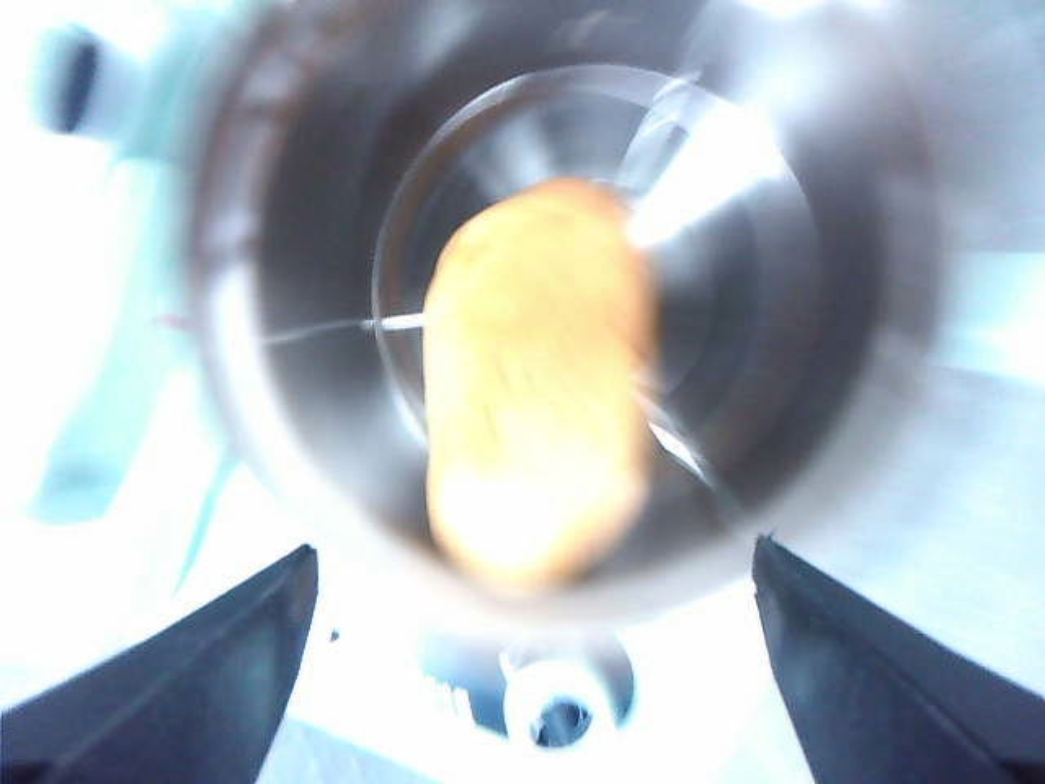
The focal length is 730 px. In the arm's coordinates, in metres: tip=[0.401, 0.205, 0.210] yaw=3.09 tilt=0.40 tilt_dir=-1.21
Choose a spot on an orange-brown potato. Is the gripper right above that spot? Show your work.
Orange-brown potato: pixel (542, 301)
Where the gripper would land: (574, 512)
Gap right in the image ~ -0.007 m
Gap up in the image ~ 0.049 m
Image right, in the arm's axes = (cos(yaw), sin(yaw)) = (cos(3.09), sin(3.09)) = (-0.999, 0.052)
Image up, in the arm's axes = (-sin(yaw), cos(yaw)) = (-0.052, -0.999)
Move = gap right * image right + gap up * image up = -0.007 * (-0.999, 0.052) + 0.049 * (-0.052, -0.999) = (0.004, -0.049) m
New position = tip + move = (0.401, 0.205) + (0.004, -0.049) = (0.405, 0.156) m
Distance to move = sqrt(0.004**2 + (-0.049)**2) = 0.049 m
Lined up (within 0.02 m)? 0.049 >= 0.02, so no
